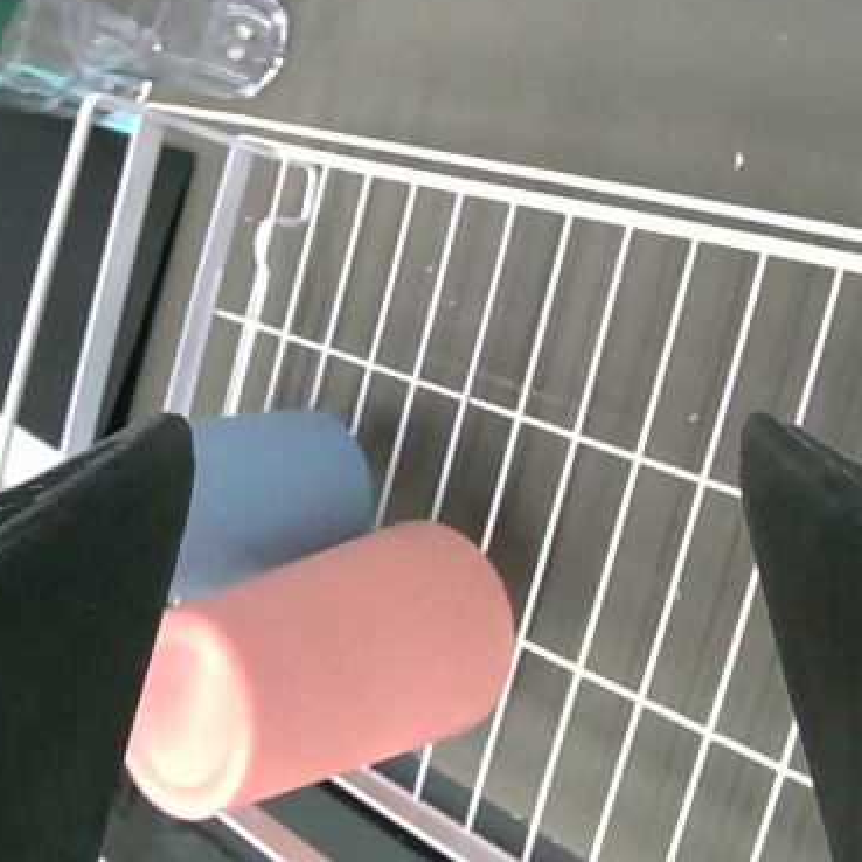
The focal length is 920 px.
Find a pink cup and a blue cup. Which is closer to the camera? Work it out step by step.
Pink cup: at (360, 652), depth ≈ 29.6 cm
Blue cup: at (283, 489), depth ≈ 36.0 cm
Depths: 29.6 < 36.0
Answer: pink cup
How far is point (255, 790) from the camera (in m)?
0.27
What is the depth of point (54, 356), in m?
0.58
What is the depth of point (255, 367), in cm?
50.1
